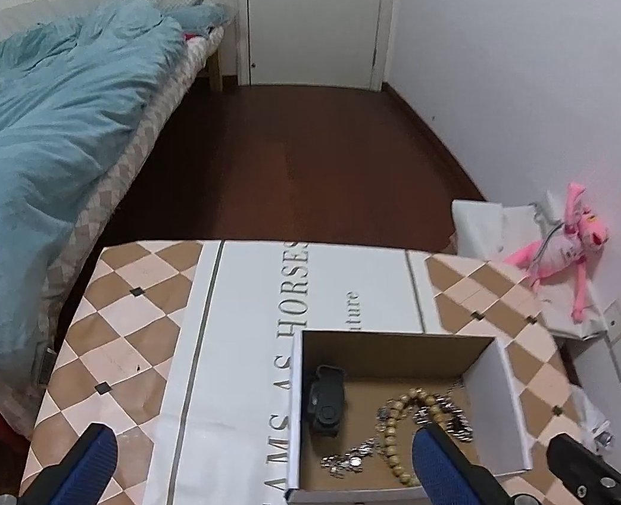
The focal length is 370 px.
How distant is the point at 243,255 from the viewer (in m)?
0.417

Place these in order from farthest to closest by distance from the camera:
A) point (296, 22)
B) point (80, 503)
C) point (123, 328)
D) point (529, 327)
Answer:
point (296, 22)
point (529, 327)
point (123, 328)
point (80, 503)

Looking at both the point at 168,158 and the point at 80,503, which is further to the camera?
the point at 168,158

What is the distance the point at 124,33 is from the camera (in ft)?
3.259

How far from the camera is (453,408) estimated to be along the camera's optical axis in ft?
0.966

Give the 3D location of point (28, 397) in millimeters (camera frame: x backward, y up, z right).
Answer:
(-308, -157, -329)

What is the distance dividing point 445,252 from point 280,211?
1.802ft

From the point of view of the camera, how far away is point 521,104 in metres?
0.994

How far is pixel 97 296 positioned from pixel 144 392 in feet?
0.459

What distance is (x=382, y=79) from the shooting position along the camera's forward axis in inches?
88.18

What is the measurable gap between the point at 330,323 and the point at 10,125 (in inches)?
26.87

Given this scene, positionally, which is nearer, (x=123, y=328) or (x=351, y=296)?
(x=123, y=328)

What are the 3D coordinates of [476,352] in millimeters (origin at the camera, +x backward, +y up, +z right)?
(-294, -82, 150)

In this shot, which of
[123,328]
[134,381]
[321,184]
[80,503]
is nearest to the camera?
[80,503]

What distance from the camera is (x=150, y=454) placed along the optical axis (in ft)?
0.795

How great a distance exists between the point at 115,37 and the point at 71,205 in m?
0.932

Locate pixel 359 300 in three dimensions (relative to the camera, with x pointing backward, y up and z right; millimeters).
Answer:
(-385, -50, 52)

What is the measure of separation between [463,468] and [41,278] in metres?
0.430

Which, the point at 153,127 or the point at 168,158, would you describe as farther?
the point at 168,158

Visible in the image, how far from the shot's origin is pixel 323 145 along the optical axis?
1608 millimetres

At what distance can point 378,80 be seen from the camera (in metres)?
2.247

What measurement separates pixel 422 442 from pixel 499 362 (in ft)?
0.681

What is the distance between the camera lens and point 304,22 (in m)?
1.924
